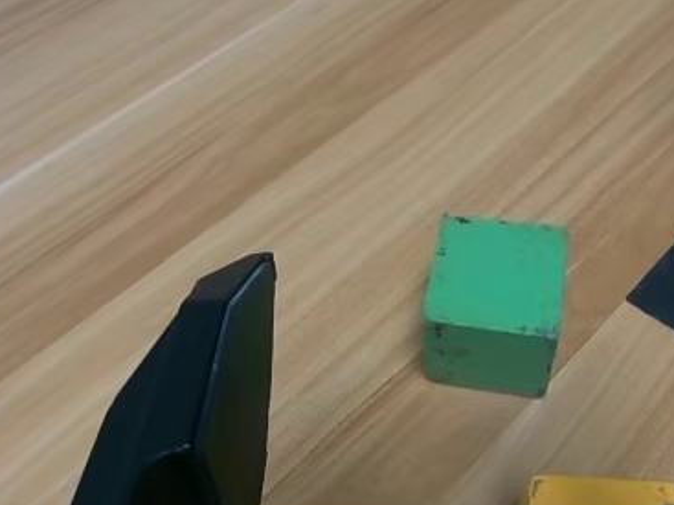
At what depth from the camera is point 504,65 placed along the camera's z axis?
1.074 feet

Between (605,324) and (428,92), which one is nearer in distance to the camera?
(605,324)

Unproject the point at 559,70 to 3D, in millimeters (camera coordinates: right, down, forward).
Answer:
(101, -83, 322)

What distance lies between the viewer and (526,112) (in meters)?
0.31

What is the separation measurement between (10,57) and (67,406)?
194 millimetres

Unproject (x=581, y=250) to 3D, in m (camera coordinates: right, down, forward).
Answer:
(0.091, -0.001, 0.266)

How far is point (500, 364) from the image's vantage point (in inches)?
8.65

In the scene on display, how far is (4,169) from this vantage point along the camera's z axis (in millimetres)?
313

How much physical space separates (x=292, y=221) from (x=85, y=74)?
0.14 meters

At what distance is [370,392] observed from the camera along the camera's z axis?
0.24 meters

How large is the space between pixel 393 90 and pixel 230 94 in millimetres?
73

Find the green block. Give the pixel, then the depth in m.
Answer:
(496, 303), 0.210 m

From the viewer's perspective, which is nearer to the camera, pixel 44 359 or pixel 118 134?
pixel 44 359

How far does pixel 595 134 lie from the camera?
298 mm

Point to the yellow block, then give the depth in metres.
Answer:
(603,496), 0.180 metres

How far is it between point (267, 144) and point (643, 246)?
0.16 m

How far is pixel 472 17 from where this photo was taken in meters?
0.35

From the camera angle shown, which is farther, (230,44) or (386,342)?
(230,44)

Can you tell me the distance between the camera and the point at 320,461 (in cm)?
22.7
